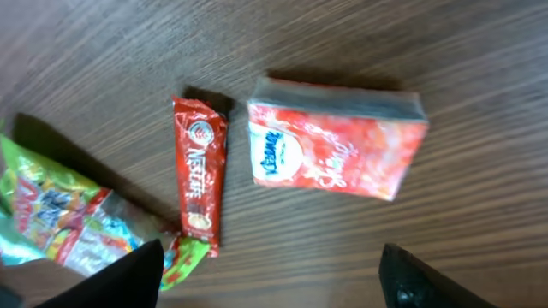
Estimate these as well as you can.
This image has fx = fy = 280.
the surface at x=323, y=238 distance from viewpoint: 21.1 centimetres.
which farther the surface at x=344, y=113 or the surface at x=427, y=288: The surface at x=344, y=113.
measured depth of the surface at x=152, y=159: 19.0 centimetres.
the surface at x=232, y=34 depth value: 12.9 centimetres.
